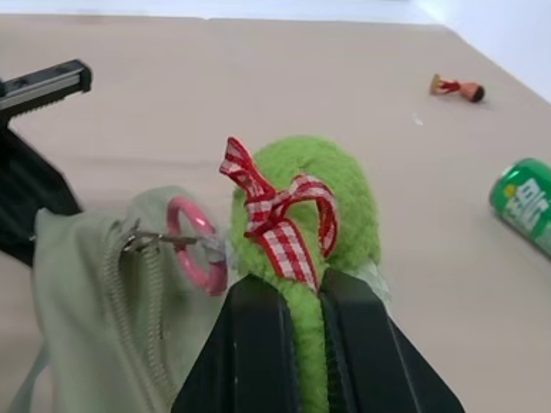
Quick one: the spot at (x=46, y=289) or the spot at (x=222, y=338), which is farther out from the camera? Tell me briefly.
The spot at (x=46, y=289), I'd say.
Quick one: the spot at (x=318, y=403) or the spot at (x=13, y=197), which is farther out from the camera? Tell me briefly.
The spot at (x=13, y=197), I'd say.
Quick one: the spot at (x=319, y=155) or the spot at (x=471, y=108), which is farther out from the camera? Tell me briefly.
The spot at (x=471, y=108), I'd say.
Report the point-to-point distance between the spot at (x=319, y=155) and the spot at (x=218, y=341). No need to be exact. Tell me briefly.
Just about 42 mm.
